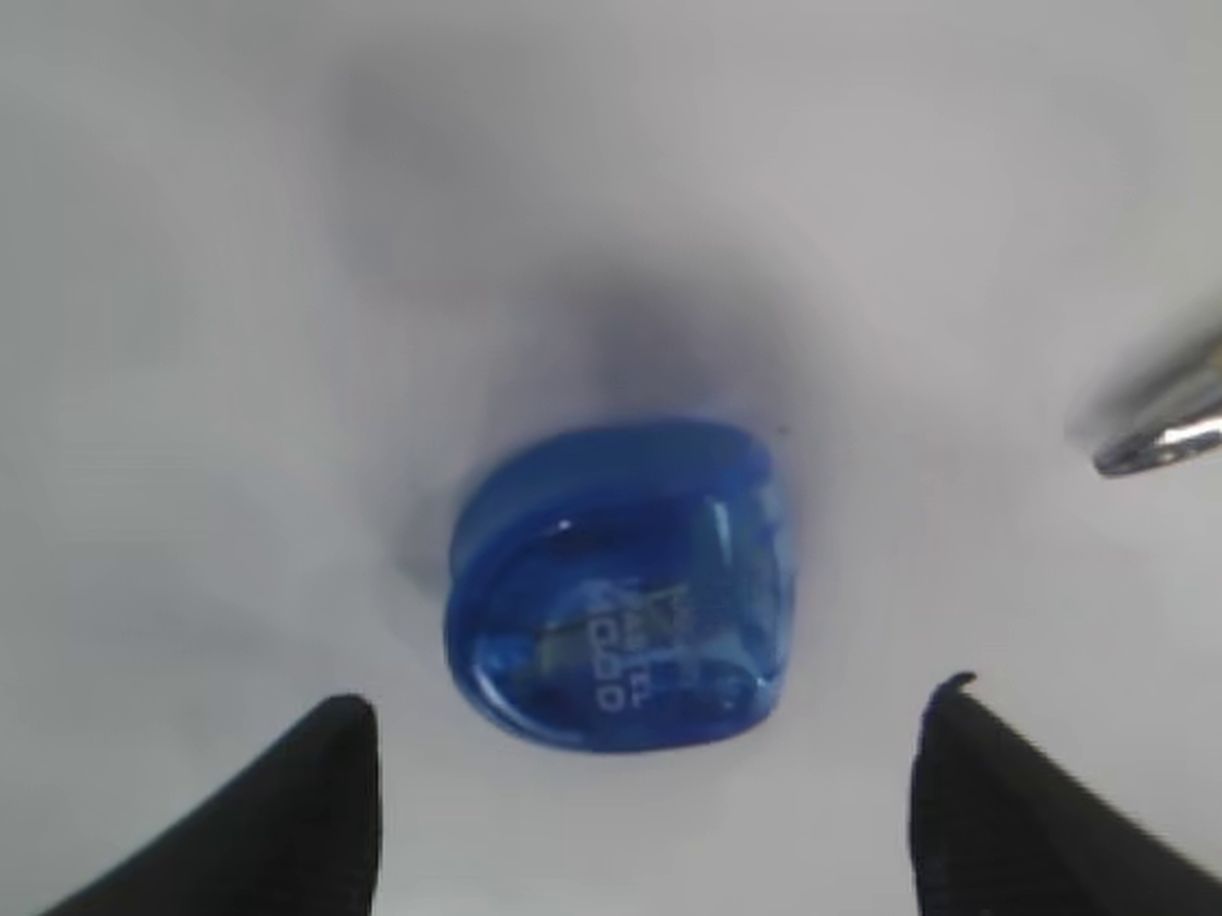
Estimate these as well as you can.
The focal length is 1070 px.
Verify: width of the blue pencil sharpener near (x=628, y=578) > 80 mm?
No
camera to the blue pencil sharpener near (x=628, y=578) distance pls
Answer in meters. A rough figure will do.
~0.11 m
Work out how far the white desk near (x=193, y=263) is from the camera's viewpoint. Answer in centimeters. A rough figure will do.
~11 cm
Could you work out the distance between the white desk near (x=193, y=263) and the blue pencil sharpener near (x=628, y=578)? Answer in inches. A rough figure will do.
~2 in
